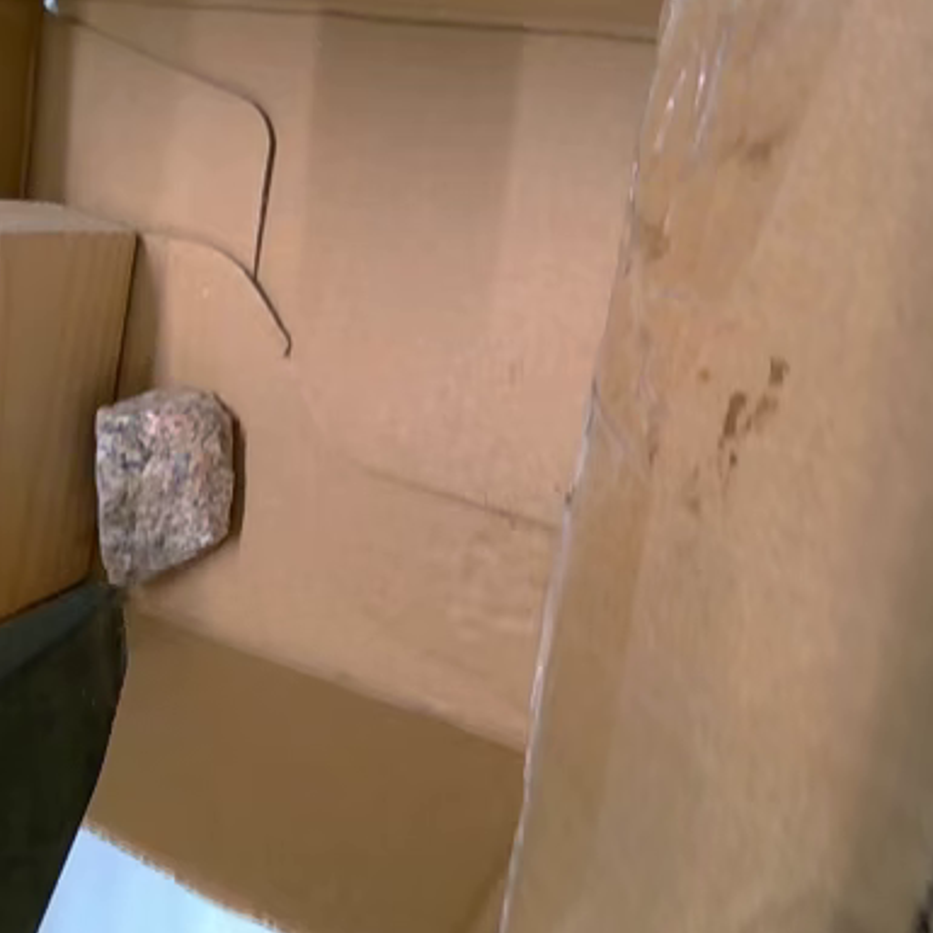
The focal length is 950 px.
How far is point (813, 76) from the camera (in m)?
0.10
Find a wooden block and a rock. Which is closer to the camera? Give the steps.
Wooden block: pixel (6, 289), depth: about 25.3 cm
Rock: pixel (161, 442), depth: about 28.3 cm
Compare the depths: 25.3 < 28.3
Answer: wooden block
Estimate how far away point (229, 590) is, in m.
0.31
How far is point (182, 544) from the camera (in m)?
0.29
